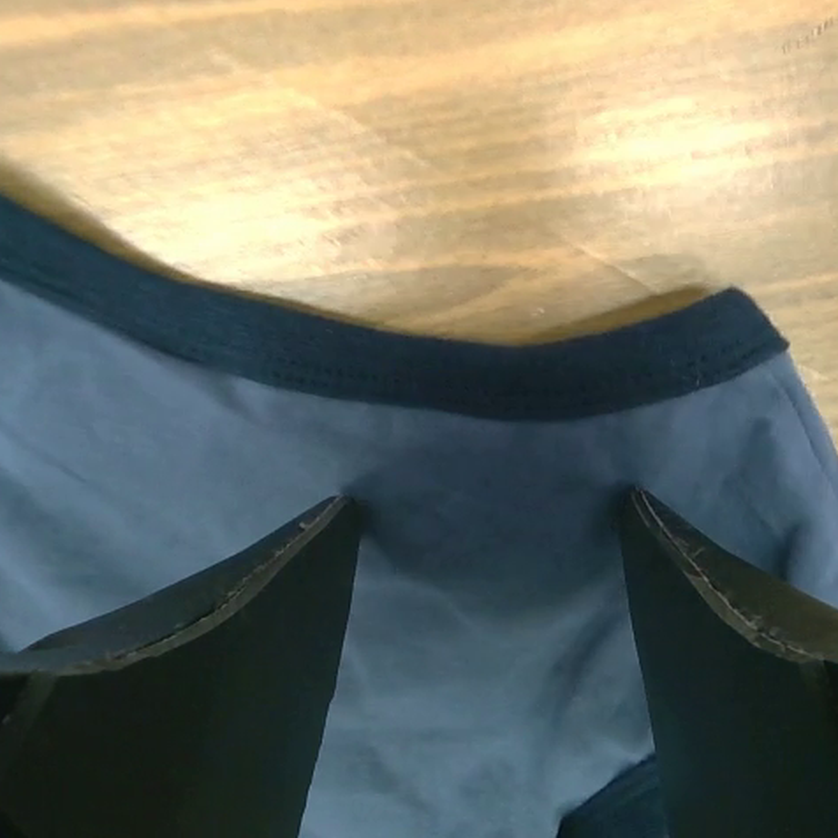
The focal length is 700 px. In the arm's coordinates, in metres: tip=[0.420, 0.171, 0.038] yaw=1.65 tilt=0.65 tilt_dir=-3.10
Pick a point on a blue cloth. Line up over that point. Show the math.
Blue cloth: pixel (143, 419)
Where the gripper would land: (487, 507)
Error right in the image ~ -0.072 m
Error up in the image ~ 0.021 m
Image right, in the arm's axes = (cos(yaw), sin(yaw)) = (cos(1.65), sin(1.65)) = (-0.079, 0.997)
Image up, in the arm's axes = (-sin(yaw), cos(yaw)) = (-0.997, -0.079)
Move = error right * image right + error up * image up = -0.072 * (-0.079, 0.997) + 0.021 * (-0.997, -0.079) = (-0.015, -0.073) m
New position = tip + move = (0.420, 0.171) + (-0.015, -0.073) = (0.405, 0.098) m
Length of the move = sqrt((-0.015)**2 + (-0.073)**2) = 0.075 m
Lined up before the move (within 0.02 m)? 0.075 >= 0.02, so no
